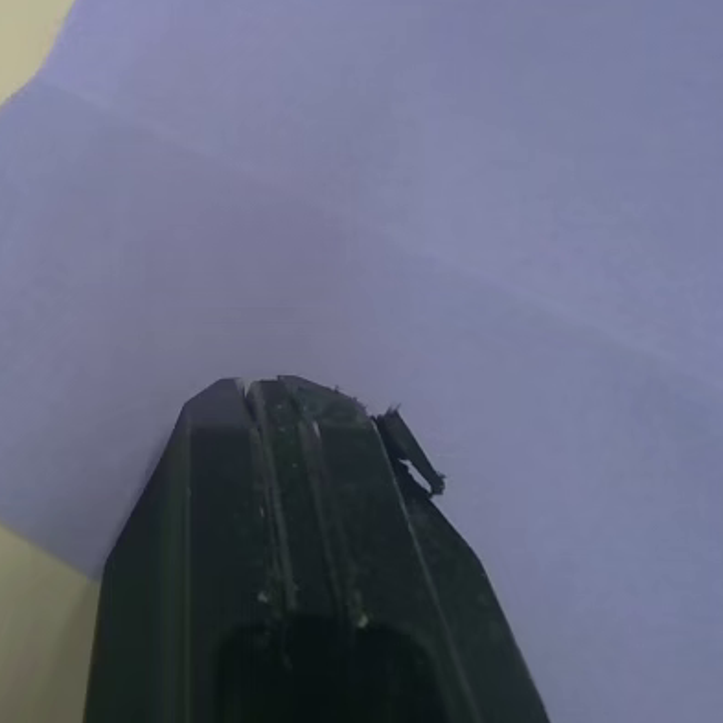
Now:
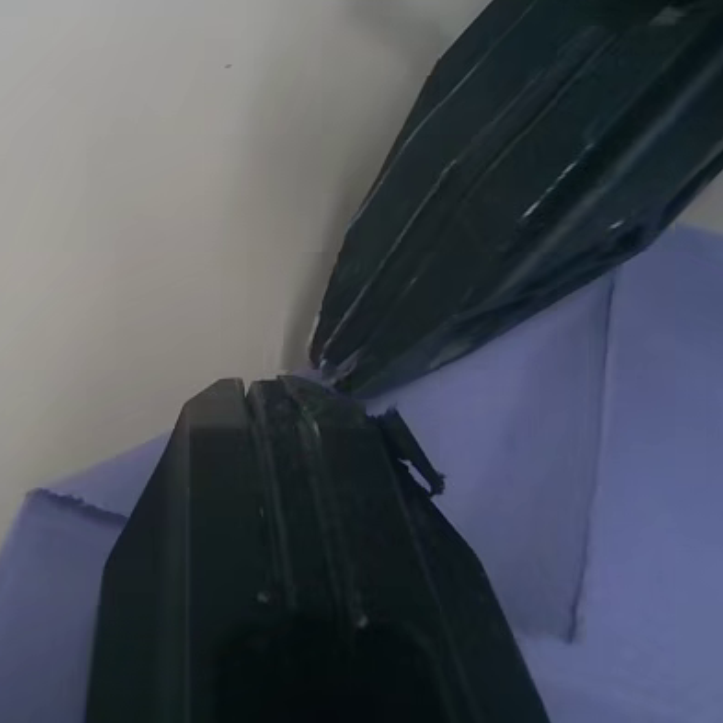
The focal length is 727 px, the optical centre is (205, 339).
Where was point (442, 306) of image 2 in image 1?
moved
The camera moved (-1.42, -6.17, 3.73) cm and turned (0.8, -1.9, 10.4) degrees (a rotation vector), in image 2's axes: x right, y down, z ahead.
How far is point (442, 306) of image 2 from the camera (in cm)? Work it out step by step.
In image 1: it moved, so can't triangulate
Estimated depth ≈ 8.0 cm
